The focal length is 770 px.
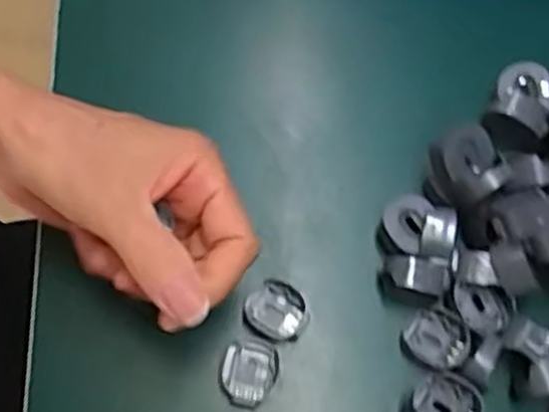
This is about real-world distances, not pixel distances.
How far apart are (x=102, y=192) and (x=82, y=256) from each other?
41 mm

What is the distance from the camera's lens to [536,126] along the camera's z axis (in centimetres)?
37.1

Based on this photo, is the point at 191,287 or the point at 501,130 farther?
the point at 501,130

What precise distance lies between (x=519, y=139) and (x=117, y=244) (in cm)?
20.1

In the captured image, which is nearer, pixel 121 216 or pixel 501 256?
pixel 121 216

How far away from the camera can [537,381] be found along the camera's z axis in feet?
1.077

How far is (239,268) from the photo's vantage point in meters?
0.301

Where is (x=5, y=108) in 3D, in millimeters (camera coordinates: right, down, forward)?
(-106, -38, 297)

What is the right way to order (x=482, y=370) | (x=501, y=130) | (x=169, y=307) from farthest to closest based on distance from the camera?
(x=501, y=130) > (x=482, y=370) > (x=169, y=307)

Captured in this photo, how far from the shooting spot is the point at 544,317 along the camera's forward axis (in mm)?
345

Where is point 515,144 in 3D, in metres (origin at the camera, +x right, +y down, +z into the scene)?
(0.115, -0.029, 0.370)

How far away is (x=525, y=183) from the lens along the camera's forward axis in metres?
0.353

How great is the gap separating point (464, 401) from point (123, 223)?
162 mm

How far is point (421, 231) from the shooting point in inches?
13.93

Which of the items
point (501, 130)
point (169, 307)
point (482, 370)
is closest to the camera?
point (169, 307)

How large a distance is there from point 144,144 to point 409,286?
132mm

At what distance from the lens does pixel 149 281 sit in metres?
0.277

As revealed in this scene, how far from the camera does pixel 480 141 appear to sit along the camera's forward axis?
0.348m

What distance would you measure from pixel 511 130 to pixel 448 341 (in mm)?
104

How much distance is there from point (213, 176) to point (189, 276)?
45mm

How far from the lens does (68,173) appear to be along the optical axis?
28.4 centimetres

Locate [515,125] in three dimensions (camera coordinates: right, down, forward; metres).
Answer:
(0.114, -0.038, 0.369)

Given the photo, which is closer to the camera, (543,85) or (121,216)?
(121,216)
